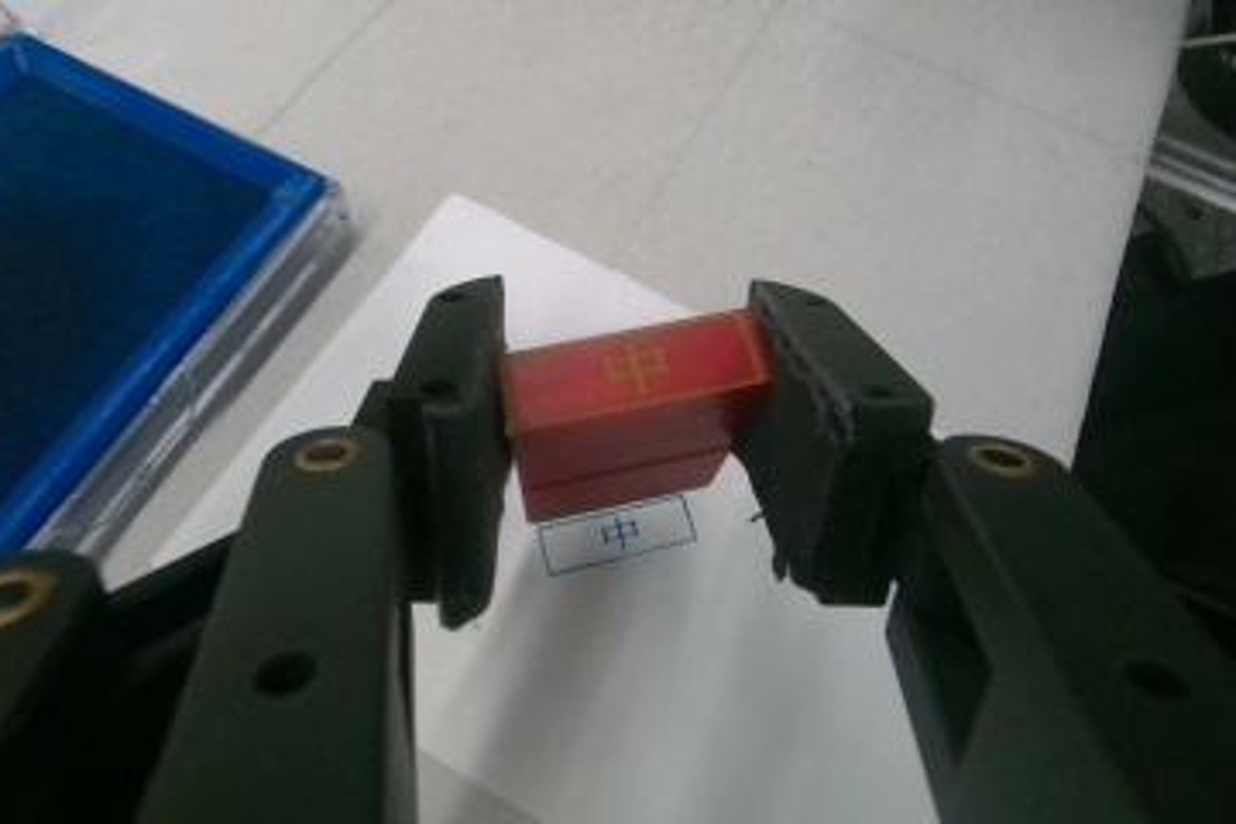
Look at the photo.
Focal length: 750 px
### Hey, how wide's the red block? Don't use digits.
three centimetres

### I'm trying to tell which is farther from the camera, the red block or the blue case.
the blue case

